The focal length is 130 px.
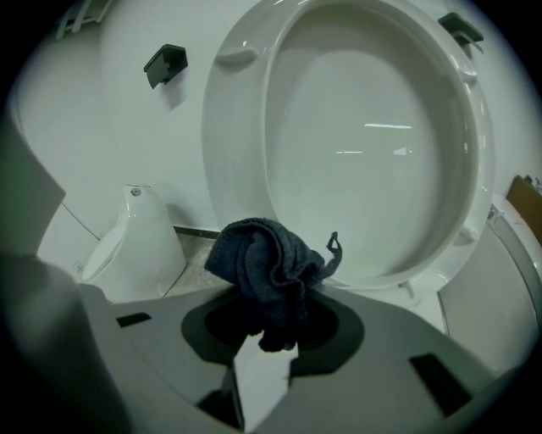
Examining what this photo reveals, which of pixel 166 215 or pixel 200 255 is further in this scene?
pixel 200 255

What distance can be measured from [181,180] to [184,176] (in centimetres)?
4.6

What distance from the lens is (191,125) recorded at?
0.437 m

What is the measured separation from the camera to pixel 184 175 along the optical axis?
0.625 m

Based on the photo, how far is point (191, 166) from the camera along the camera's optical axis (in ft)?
1.885

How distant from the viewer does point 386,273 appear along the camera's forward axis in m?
0.145

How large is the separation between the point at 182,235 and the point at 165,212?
1.735ft

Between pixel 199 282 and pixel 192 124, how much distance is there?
83.4cm

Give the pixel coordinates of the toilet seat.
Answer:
[246,145]

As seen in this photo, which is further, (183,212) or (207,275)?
(183,212)

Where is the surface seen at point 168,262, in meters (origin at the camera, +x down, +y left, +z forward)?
(0.263, 0.611, 0.607)

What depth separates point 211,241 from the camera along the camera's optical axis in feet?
3.062

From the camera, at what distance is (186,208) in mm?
805

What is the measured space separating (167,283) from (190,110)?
0.934 metres

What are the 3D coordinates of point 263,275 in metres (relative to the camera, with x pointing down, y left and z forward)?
(0.041, 0.007, 0.086)

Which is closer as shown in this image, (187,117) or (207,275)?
(187,117)

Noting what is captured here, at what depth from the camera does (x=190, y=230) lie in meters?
0.970

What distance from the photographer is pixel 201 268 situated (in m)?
0.739
